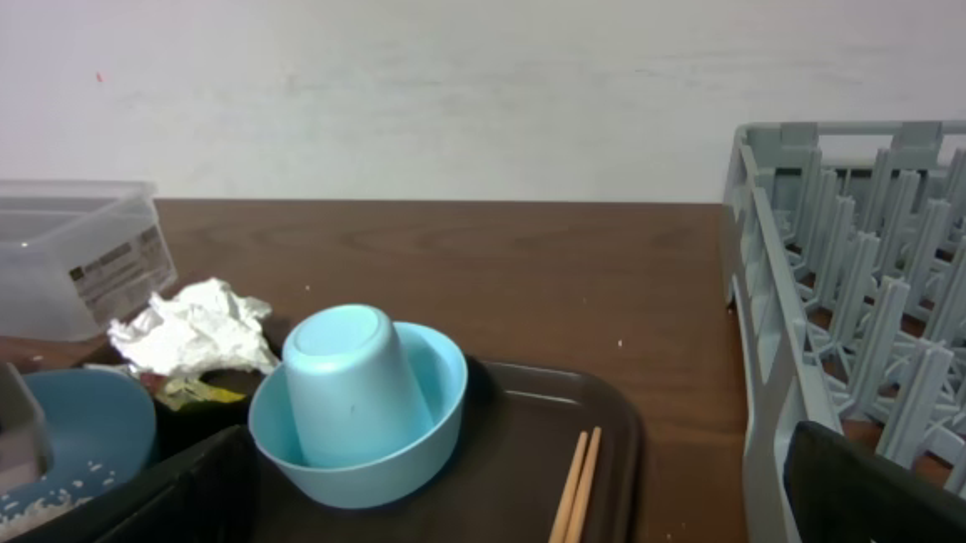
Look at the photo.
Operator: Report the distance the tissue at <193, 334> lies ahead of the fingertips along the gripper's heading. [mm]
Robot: 262
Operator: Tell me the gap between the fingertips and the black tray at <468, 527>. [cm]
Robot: 20.3
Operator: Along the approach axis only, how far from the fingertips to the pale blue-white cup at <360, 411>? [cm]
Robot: 14.2
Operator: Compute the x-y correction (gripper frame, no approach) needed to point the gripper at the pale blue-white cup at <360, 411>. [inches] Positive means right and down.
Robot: [-2.9, 4.0]
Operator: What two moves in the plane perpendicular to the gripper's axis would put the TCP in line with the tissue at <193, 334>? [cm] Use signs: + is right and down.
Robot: [-23.0, 13.1]
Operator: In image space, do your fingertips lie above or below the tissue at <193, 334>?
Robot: below
